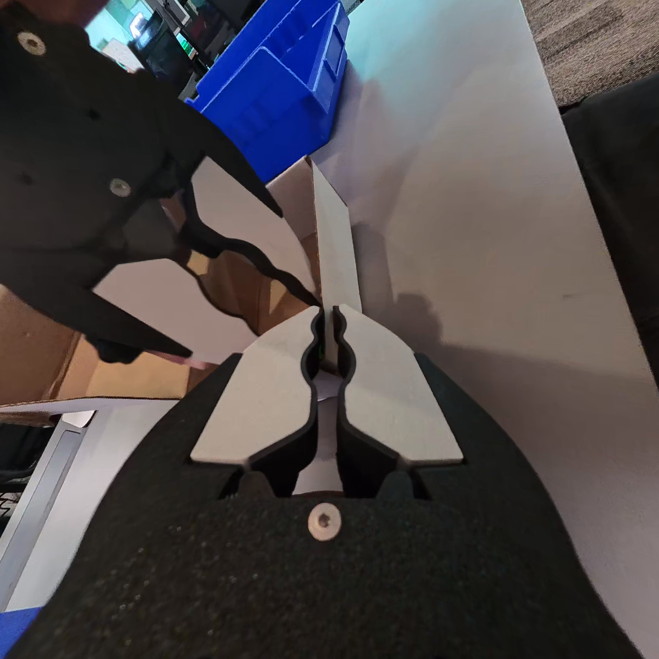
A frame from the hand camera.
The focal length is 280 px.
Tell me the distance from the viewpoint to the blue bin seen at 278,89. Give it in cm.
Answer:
26.8 centimetres
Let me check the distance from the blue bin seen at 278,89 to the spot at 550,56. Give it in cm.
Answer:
140.1 centimetres
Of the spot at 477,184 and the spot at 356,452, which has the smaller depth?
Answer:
the spot at 356,452
